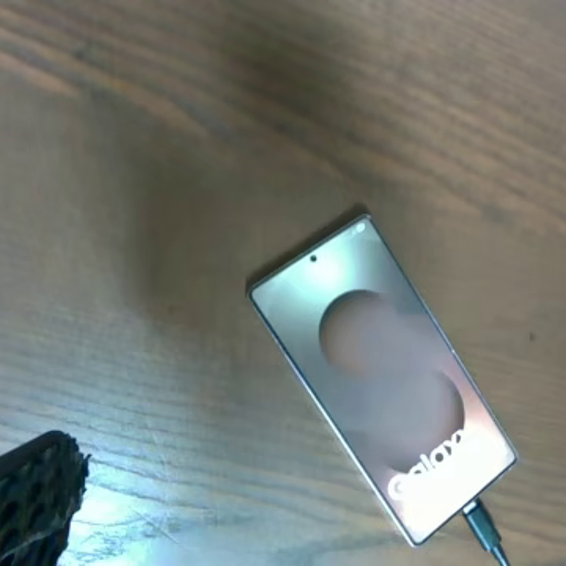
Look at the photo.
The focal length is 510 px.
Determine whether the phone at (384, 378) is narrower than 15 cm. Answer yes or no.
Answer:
yes
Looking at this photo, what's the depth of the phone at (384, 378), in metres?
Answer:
That's 0.266 m.
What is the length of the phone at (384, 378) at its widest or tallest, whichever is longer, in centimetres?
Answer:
It's about 16.1 cm long.
